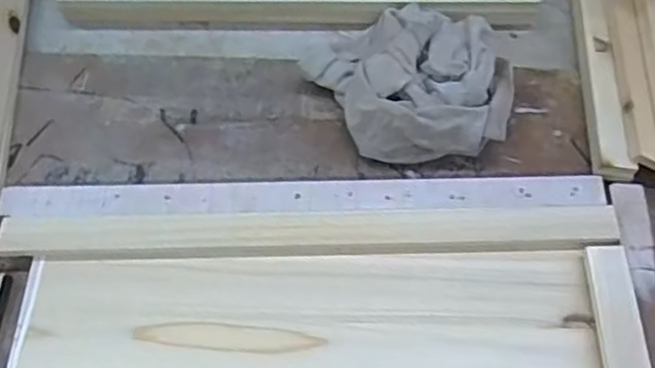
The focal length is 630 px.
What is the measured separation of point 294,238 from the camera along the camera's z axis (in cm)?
47.1

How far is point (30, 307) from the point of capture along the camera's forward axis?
1.467 feet

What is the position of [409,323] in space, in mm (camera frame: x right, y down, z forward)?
(56, 96, 441)

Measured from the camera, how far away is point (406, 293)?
44.9 cm

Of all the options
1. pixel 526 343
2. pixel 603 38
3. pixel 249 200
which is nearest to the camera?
pixel 526 343

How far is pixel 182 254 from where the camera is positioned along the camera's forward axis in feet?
1.520

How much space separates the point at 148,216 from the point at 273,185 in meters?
0.096

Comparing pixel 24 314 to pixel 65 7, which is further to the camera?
pixel 65 7

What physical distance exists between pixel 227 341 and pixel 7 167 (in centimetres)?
23.2

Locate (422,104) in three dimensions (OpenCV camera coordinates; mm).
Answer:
(73, -61, 487)

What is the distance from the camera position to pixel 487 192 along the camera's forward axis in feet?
1.597

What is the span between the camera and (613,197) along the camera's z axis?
0.489 metres

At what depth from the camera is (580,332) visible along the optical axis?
445 millimetres

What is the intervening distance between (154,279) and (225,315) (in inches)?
2.29

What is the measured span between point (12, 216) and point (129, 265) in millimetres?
99

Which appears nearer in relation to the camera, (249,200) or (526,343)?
(526,343)

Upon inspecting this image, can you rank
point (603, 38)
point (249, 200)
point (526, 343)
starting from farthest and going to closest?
point (603, 38)
point (249, 200)
point (526, 343)

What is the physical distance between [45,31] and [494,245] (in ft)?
1.438

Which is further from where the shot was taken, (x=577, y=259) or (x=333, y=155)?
(x=333, y=155)

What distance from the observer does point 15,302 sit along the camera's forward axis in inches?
17.72

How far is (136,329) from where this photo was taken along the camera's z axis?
436 millimetres

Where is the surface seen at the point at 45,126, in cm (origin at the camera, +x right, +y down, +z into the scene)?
(-23.5, -4.8, 52.3)

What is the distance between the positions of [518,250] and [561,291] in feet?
0.133
